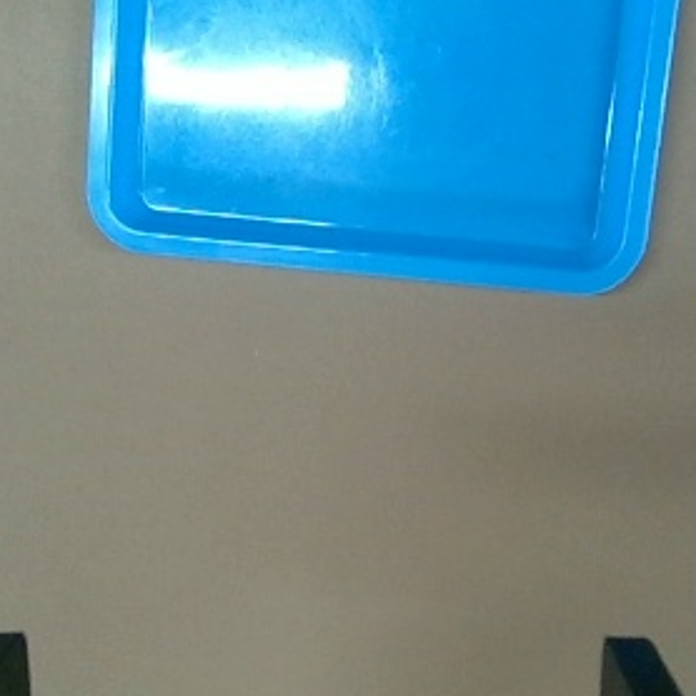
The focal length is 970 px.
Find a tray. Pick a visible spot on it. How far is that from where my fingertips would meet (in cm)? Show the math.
Where the fingertips would meet: pixel (315, 690), depth: about 16.4 cm
Tray: pixel (386, 18), depth: about 58.1 cm
Ahead = object depth - fingertip depth = 58.1 - 16.4 = 41.7 cm
Right of the fingertips: about 1.7 cm
Down from the fingertips: about -24.5 cm
Straight-line distance = sqrt(ahead^2 + right^2 + down^2) = sqrt(41.7^2 + 1.7^2 + (-24.5)^2) = 48.4 cm
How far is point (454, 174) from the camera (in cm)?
59.4
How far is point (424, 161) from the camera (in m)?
0.593
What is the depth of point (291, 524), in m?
0.635
